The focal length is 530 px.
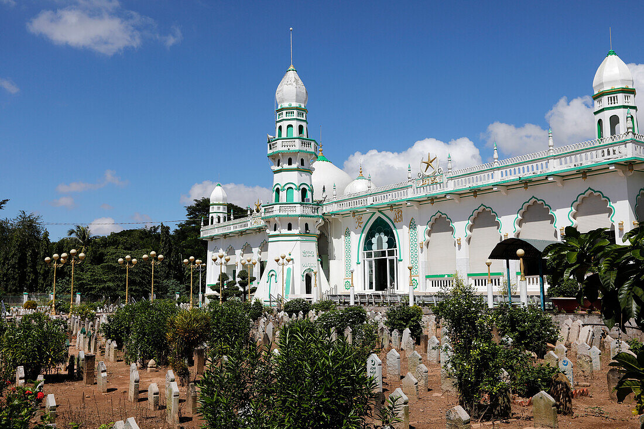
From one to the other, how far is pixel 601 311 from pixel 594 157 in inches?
708

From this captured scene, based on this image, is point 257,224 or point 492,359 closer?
point 492,359

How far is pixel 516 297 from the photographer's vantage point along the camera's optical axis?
72.8ft

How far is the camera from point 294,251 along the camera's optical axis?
33.2 meters

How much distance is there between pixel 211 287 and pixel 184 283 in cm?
1189

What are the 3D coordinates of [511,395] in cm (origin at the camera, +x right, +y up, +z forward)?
(319, -304, 897)

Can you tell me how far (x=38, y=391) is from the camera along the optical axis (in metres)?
8.97

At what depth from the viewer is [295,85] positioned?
34.1m

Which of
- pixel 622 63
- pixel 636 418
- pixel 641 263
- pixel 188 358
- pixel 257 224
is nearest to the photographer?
pixel 641 263

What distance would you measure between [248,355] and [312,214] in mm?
27645

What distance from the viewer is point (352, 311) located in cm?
1600

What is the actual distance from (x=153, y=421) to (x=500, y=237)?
20483 mm

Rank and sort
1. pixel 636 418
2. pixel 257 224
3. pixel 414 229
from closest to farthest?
pixel 636 418 → pixel 414 229 → pixel 257 224

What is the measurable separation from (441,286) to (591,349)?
644 inches

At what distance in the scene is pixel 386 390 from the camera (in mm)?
10570

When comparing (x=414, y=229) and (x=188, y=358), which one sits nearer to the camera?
(x=188, y=358)

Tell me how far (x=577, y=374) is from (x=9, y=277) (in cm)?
4778

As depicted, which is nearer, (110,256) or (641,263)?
(641,263)

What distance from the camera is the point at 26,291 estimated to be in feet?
153

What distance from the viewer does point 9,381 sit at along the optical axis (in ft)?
33.8

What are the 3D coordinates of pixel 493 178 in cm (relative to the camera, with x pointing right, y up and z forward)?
(813, 170, 2531)

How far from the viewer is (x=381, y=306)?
25.8 metres

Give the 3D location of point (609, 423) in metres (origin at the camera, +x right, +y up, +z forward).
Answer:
(4.19, -3.05, 7.78)
